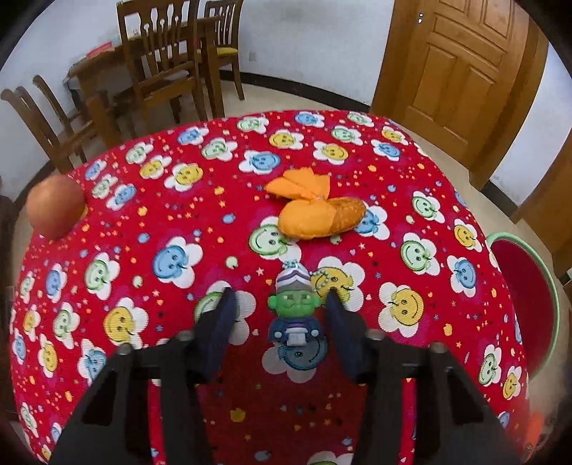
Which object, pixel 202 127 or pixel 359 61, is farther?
pixel 359 61

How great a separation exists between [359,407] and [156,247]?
0.172m

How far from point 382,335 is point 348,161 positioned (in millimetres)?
173

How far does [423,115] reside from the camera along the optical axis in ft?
3.938

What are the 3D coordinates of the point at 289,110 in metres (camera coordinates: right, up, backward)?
(0.007, 0.166, -0.257)

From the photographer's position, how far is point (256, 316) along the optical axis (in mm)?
121

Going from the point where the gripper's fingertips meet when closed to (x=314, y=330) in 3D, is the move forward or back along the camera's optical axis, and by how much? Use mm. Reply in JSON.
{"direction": "back", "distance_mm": 19}

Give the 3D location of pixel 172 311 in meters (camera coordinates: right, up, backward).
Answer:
(-0.070, -0.047, -0.120)

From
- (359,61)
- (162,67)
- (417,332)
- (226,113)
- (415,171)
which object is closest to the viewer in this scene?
(417,332)

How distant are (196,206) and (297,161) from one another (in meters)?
0.100

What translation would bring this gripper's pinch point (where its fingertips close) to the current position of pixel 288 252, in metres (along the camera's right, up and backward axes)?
(0.003, 0.024, -0.014)

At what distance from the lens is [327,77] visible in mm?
1292

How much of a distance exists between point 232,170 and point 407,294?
0.572ft

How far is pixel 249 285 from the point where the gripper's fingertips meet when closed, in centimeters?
2.1

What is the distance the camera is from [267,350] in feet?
0.364

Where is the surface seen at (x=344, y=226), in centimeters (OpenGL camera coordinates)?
(3.8, 0.6, -13.5)

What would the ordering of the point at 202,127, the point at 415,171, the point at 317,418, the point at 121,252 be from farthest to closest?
the point at 202,127 → the point at 415,171 → the point at 121,252 → the point at 317,418

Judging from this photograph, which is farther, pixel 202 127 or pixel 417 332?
pixel 202 127

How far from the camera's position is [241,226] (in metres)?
0.156

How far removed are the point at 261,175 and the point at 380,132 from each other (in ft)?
0.579

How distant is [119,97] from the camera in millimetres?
764

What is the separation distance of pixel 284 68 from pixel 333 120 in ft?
5.549

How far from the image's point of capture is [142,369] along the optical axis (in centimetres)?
5.9

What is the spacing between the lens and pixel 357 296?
12.8 centimetres

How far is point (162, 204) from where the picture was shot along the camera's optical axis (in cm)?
16.7

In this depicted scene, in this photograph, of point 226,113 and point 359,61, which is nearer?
point 359,61

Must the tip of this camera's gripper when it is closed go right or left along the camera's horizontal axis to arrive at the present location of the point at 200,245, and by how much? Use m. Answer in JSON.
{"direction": "left", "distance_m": 0.058}
